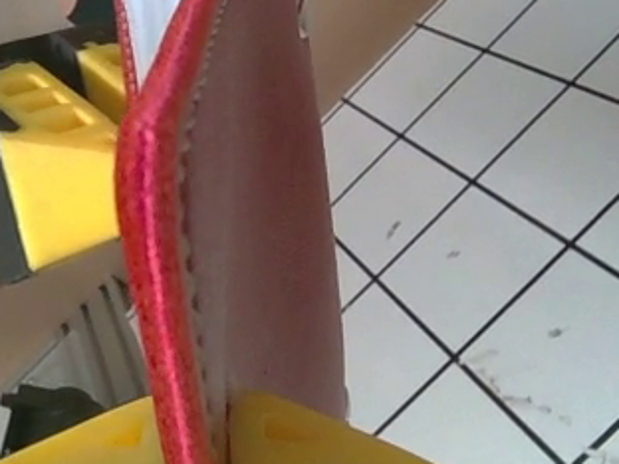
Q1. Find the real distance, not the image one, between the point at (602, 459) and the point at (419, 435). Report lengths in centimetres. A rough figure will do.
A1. Straight line: 11 centimetres.

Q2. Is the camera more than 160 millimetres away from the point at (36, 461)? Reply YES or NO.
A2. NO.

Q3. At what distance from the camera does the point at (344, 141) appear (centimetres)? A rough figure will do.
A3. Somewhere near 72 centimetres.

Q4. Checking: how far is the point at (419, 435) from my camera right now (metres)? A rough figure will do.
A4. About 0.50 metres from the camera.

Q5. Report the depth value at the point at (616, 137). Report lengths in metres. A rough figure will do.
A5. Its depth is about 0.54 metres.

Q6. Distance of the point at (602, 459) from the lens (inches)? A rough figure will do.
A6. That's 17 inches.

